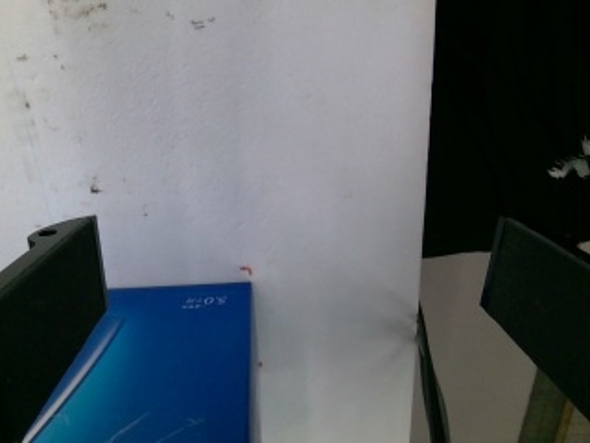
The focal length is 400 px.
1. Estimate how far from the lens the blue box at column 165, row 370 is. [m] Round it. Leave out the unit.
0.23
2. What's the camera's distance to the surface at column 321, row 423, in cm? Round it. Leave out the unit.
40
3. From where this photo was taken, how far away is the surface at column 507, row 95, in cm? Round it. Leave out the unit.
38
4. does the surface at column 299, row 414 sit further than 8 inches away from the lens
Yes
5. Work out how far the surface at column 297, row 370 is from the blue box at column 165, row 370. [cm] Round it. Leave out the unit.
17
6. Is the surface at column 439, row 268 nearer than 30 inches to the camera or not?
No
